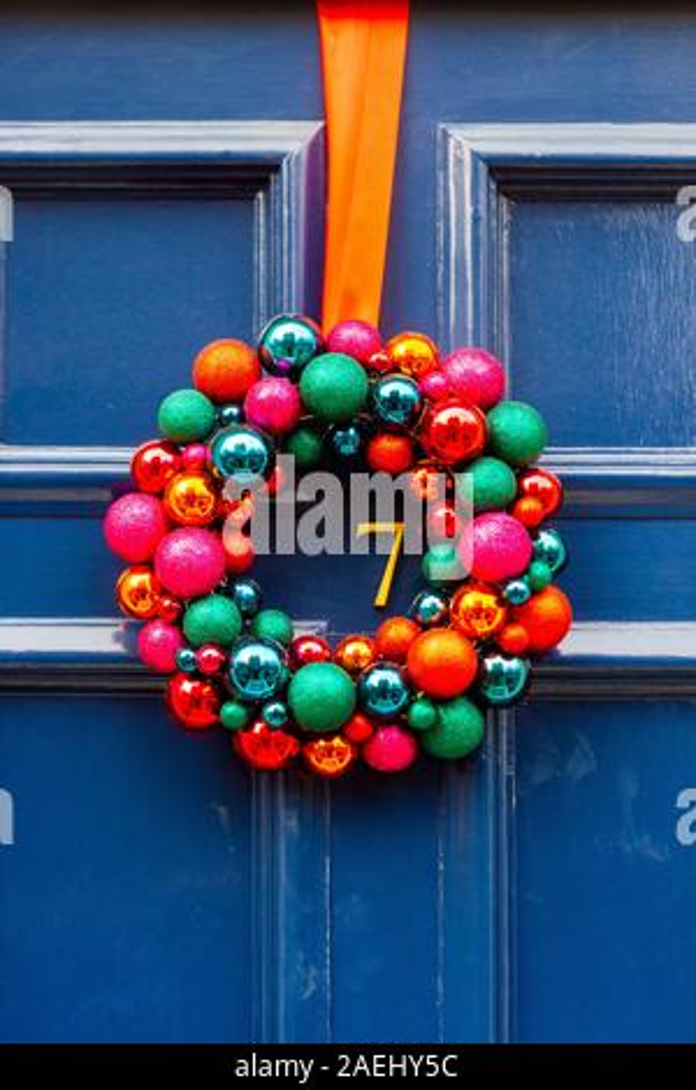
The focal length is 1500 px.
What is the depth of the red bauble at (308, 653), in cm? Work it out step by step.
Endpoints: (290, 652), (331, 652)
Real size ≈ 3.1 cm
Apparent size = 331 − 290 = 41 px
Distance = focal length × real size ÷ apparent size = 1500 × 3.1 ÷ 41 = 113.4 cm
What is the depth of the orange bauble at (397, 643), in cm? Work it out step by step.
Endpoints: (405, 617), (383, 659)
Real size ≈ 3.7 cm
Apparent size = √((405 − 383)² + (659 − 617)²) = 47 px
Distance = focal length × real size ÷ apparent size = 1500 × 3.7 ÷ 47 = 118.1 cm
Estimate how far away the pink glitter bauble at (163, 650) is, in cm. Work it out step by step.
Endpoints: (159, 619), (159, 673)
Real size ≈ 4.1 cm
Apparent size = 673 − 619 = 54 px
Distance = focal length × real size ÷ apparent size = 1500 × 4.1 ÷ 54 = 113.9 cm
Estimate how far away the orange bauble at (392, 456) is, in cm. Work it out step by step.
Endpoints: (365, 455), (413, 455)
Real size ≈ 3.7 cm
Apparent size = 413 − 365 = 48 px
Distance = focal length × real size ÷ apparent size = 1500 × 3.7 ÷ 48 = 115.6 cm
